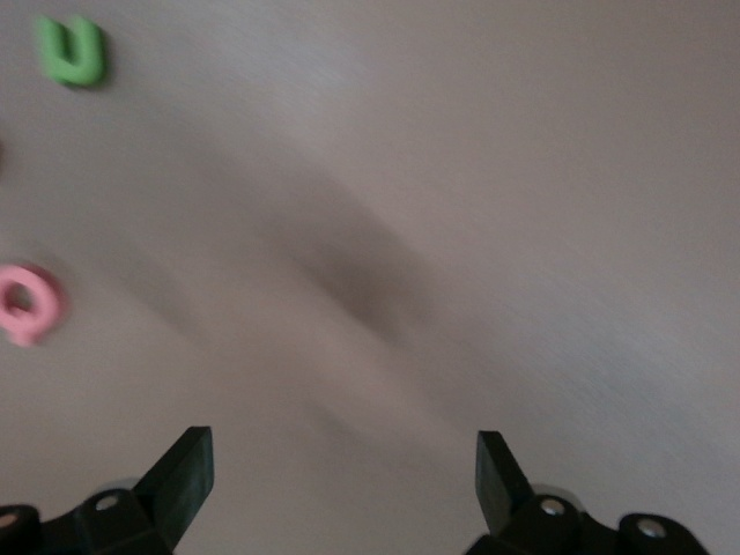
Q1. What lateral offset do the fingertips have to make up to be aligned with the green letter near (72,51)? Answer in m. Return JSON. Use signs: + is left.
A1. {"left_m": 0.119}

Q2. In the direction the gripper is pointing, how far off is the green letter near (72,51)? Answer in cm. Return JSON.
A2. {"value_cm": 4.0}

